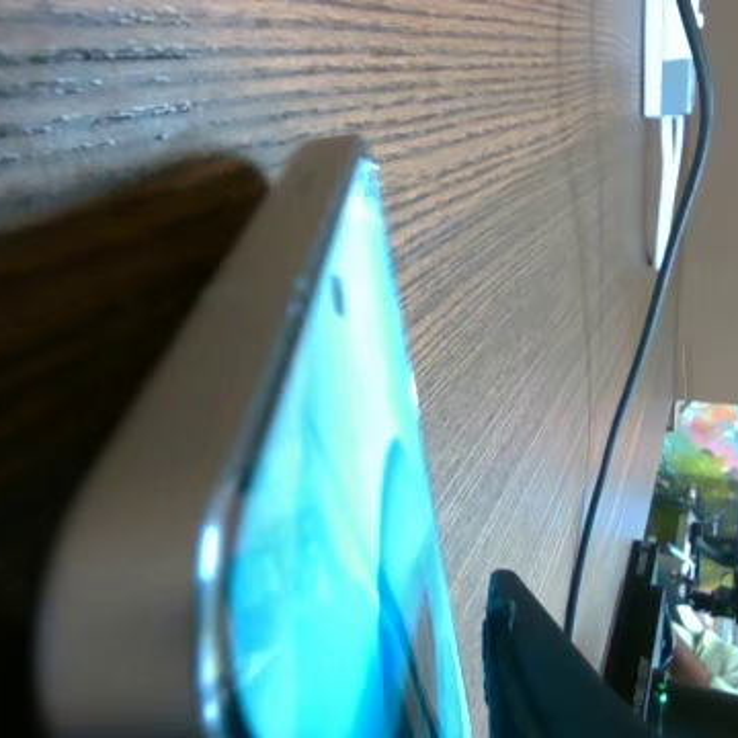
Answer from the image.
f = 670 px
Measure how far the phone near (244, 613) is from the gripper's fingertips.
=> 47 millimetres
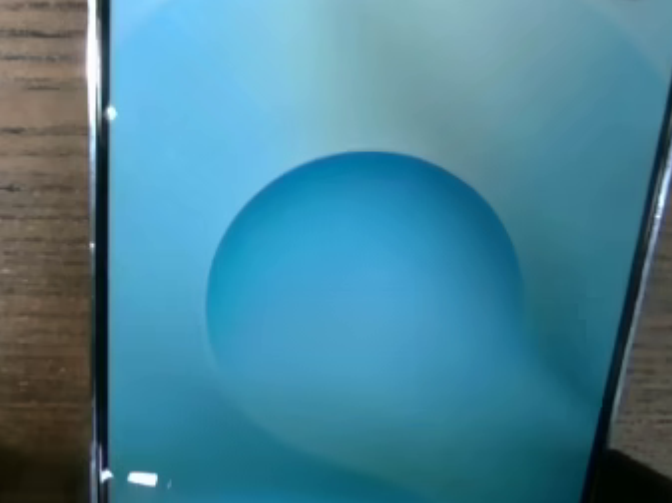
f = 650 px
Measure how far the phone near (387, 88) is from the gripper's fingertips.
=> 58 millimetres
